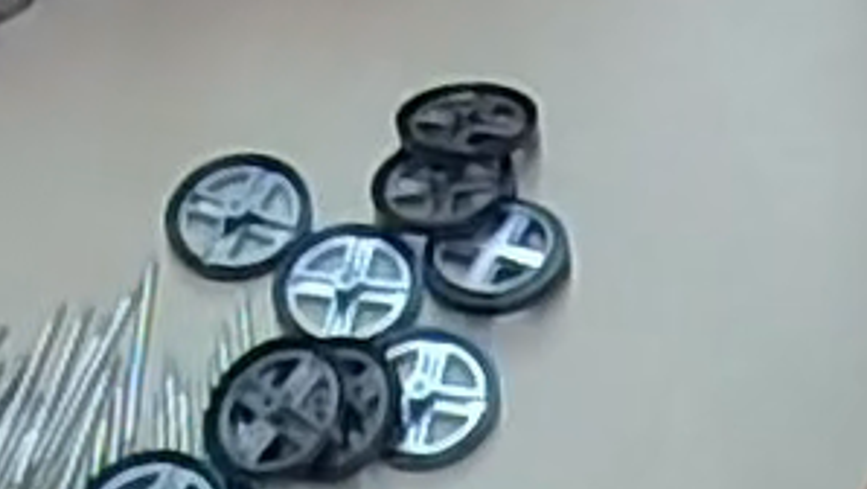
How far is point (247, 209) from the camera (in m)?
0.375
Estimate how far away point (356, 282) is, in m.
0.365
